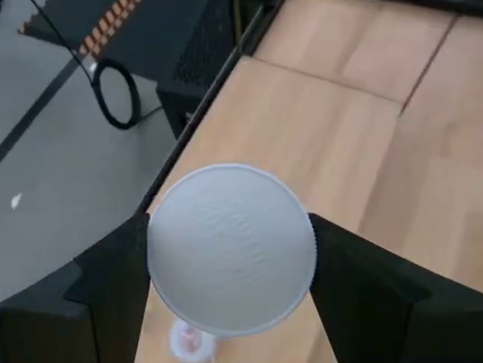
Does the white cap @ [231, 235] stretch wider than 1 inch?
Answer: Yes.
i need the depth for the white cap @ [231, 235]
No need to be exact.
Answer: Approximately 4 inches.
